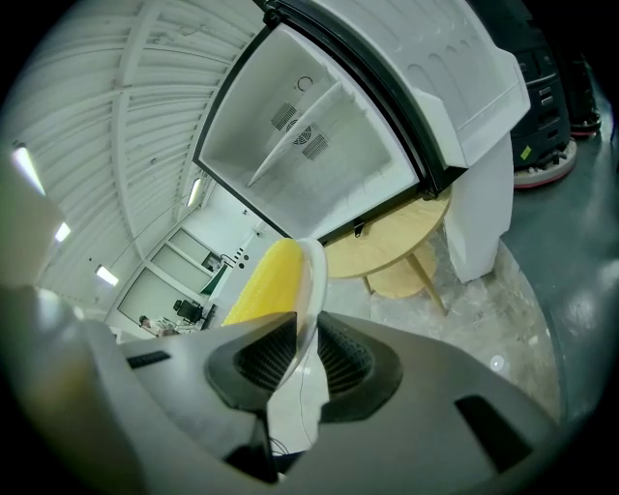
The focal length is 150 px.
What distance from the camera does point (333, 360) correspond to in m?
0.084

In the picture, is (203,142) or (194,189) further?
(194,189)

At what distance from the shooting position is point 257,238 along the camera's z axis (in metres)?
2.949

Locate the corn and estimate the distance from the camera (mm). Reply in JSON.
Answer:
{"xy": [266, 285], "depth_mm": 122}

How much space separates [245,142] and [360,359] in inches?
23.73

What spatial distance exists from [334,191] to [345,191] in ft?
0.219

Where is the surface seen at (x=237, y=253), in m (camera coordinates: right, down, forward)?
(-1.387, 0.181, 2.651)

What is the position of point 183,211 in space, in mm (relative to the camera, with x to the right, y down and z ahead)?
(-4325, -1141, 4039)

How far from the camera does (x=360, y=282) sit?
3.708 feet

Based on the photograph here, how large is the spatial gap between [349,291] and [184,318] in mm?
4815

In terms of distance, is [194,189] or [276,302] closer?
[276,302]

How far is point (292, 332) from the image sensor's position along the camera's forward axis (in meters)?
0.100

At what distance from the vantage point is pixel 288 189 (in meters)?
0.551

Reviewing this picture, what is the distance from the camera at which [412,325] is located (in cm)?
66.9

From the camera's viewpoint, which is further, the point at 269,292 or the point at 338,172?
the point at 338,172

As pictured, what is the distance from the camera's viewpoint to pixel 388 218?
0.347m

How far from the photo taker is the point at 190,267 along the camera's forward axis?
13.726ft

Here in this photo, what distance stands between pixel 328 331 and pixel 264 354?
43 mm
